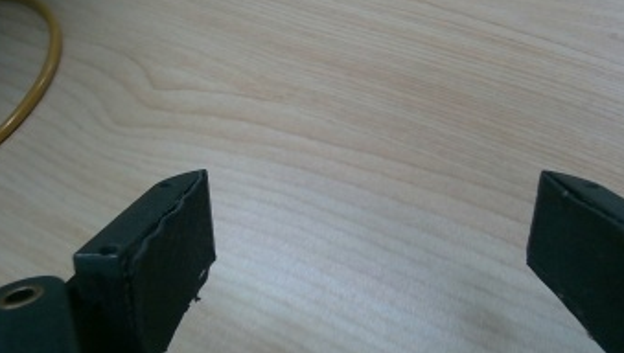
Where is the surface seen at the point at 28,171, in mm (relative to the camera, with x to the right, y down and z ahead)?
(-129, -2, 189)

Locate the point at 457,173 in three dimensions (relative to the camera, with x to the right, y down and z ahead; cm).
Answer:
(5.8, -0.1, 15.5)

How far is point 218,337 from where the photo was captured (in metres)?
0.141

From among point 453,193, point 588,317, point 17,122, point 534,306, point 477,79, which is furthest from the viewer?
point 17,122

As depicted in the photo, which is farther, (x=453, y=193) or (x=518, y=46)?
(x=518, y=46)

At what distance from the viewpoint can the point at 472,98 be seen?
171mm

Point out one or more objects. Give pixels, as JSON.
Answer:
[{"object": "ring", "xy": [34, 94]}]

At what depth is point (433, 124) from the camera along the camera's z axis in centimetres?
16.8

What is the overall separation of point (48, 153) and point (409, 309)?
0.175 m

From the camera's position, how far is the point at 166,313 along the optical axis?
3.01 inches

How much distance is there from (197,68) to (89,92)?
0.186 ft

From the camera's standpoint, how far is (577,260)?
78 mm

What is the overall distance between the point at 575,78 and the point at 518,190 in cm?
6.4

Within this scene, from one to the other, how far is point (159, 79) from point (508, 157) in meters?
0.169

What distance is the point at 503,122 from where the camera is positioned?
6.40 inches

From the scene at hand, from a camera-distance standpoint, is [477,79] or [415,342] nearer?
[415,342]

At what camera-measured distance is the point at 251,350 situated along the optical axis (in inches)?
5.40

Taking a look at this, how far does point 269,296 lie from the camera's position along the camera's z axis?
0.475 ft
